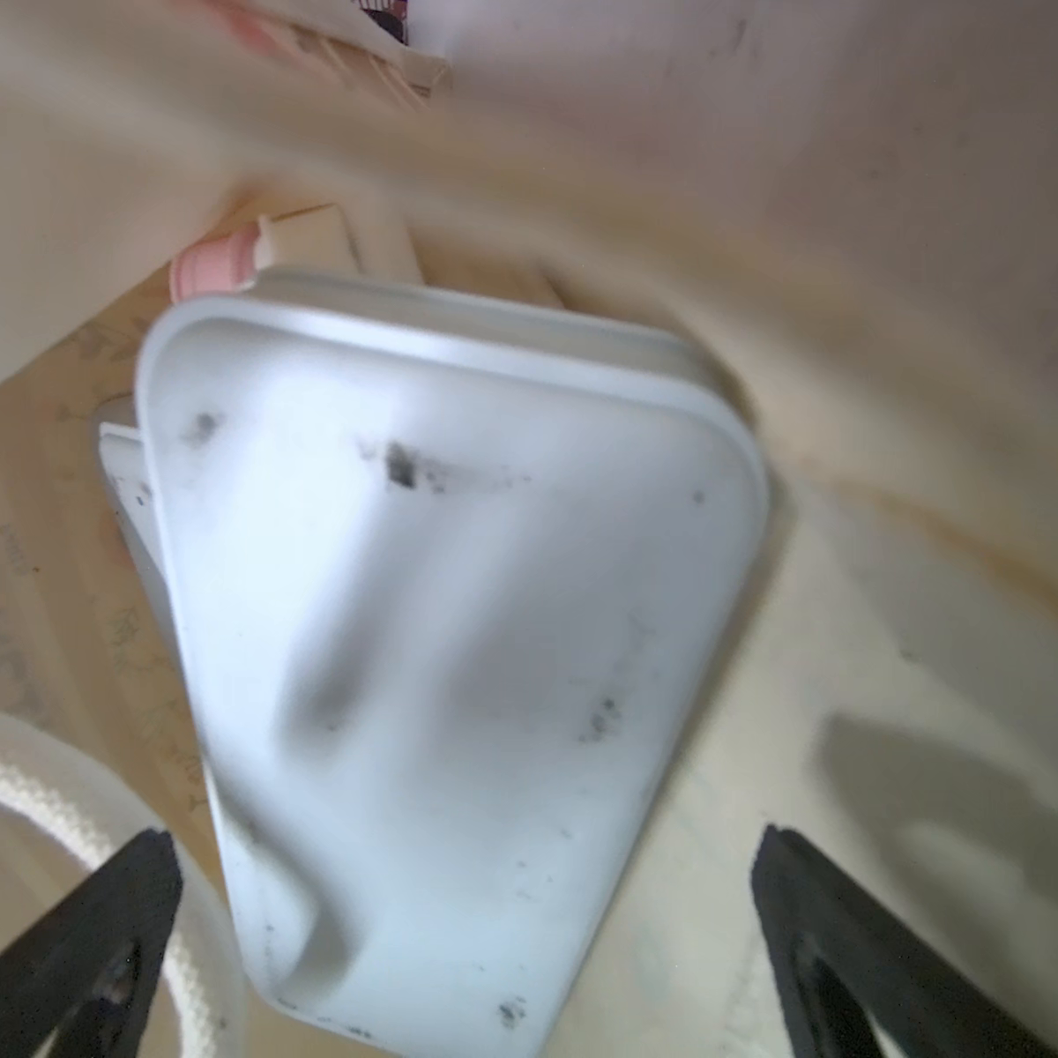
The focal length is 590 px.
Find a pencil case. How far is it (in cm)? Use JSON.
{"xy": [452, 640], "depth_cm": 9.7}
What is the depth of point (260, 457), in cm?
8.8
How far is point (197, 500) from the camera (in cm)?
9.4
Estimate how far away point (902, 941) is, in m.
0.070
